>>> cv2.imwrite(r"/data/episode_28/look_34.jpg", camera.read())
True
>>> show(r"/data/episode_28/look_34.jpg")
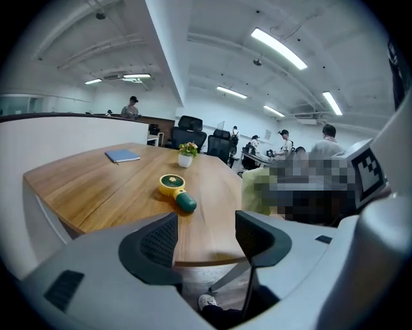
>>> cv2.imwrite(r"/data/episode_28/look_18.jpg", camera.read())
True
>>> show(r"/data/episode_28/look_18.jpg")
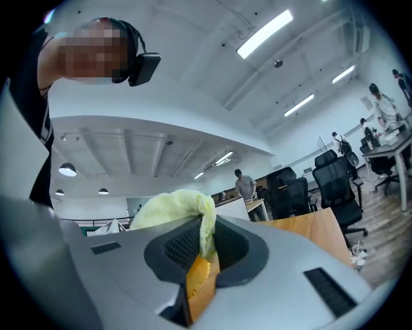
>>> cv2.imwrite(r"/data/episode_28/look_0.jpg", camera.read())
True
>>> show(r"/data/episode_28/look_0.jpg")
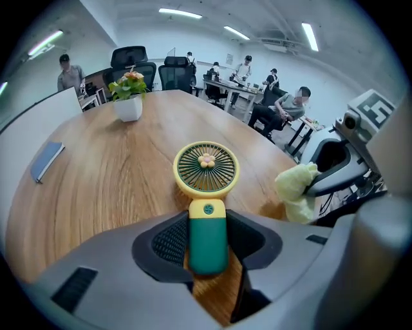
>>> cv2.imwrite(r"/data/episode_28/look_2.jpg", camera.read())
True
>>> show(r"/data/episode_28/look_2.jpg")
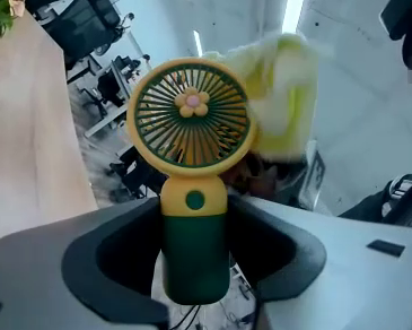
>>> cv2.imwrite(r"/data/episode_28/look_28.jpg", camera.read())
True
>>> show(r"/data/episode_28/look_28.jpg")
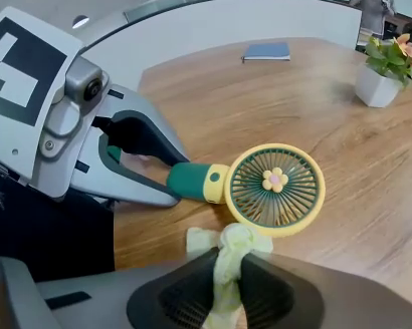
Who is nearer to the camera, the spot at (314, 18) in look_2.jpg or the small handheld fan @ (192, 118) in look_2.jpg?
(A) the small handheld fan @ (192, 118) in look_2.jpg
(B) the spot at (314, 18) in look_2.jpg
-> (A) the small handheld fan @ (192, 118) in look_2.jpg
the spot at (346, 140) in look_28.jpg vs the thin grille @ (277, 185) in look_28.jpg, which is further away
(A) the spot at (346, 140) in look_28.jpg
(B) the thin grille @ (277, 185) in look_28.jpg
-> (A) the spot at (346, 140) in look_28.jpg
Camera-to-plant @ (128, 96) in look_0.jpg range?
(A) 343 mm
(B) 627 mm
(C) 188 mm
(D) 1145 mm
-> (C) 188 mm
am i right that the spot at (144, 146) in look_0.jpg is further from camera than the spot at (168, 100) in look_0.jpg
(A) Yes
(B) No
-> (B) No
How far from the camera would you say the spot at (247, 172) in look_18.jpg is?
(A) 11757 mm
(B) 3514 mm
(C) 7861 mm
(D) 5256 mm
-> (D) 5256 mm
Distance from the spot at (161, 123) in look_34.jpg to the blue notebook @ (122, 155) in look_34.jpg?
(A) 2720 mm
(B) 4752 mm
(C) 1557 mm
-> (B) 4752 mm
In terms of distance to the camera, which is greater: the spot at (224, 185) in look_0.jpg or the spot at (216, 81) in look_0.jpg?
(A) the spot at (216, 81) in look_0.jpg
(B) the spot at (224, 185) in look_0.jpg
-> (A) the spot at (216, 81) in look_0.jpg
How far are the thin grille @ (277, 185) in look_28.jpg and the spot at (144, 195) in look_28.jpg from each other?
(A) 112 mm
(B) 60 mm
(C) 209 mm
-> (A) 112 mm
